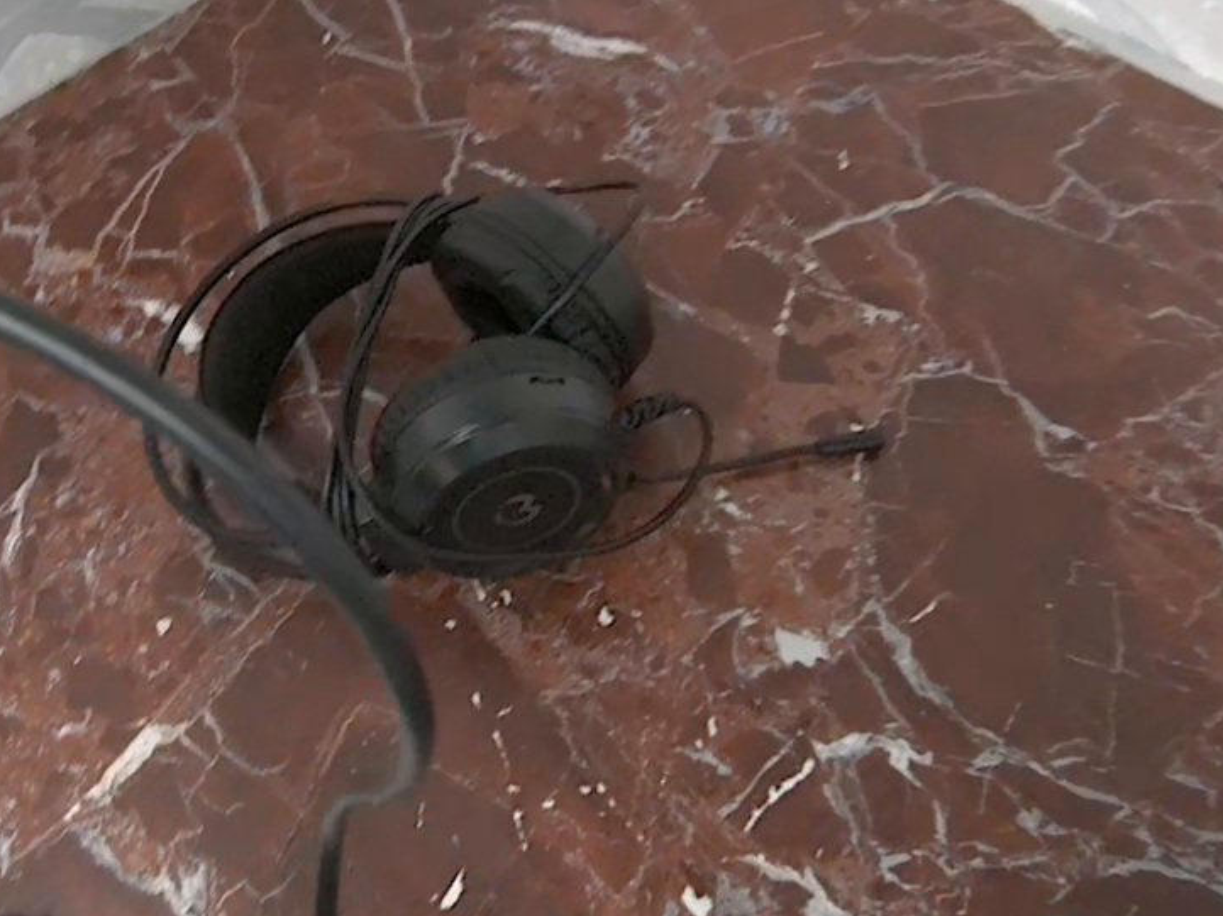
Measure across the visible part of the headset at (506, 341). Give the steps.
True span ≈ 14.8 cm
Opposite edges: (474, 197), (557, 563)
Apparent span = √((557 − 474)² + (563 − 197)²) = 375 px
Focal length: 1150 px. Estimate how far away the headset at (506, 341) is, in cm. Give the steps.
Depth = focal length × true span ÷ apparent span = 1150 × 14.8 ÷ 375 = 45.4 cm
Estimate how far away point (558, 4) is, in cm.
71.5
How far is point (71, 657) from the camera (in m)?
0.490
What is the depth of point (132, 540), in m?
0.520
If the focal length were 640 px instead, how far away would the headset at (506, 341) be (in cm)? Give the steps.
Depth = focal length × true span ÷ apparent span = 640 × 14.8 ÷ 375 = 25.3 cm
